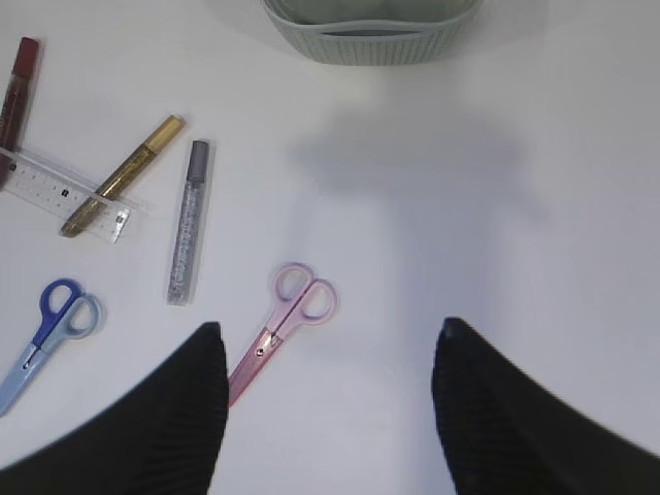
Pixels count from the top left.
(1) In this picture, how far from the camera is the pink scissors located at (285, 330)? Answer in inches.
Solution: 15.2in
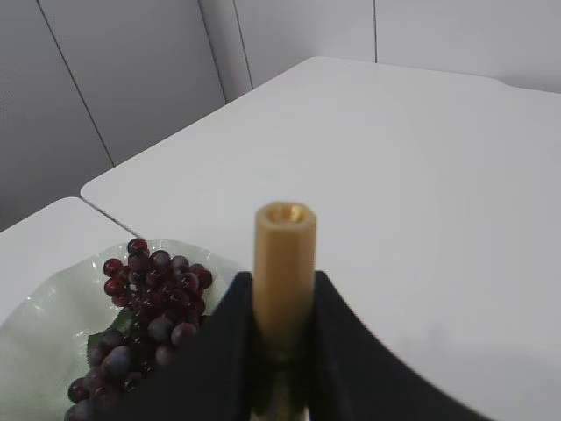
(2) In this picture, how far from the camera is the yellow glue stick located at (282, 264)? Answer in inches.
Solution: 3.4in
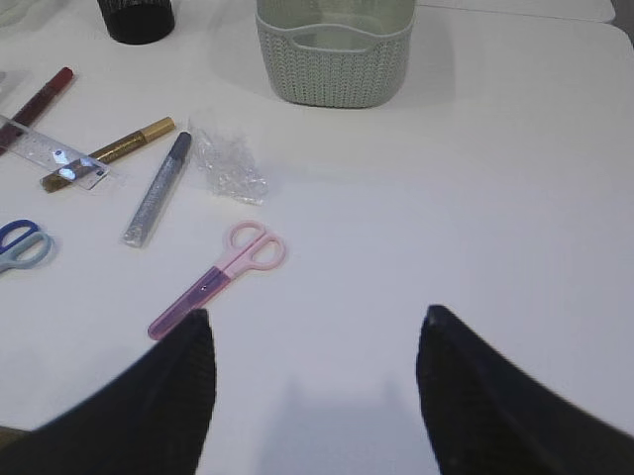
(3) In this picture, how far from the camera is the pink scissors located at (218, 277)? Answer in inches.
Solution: 14.8in
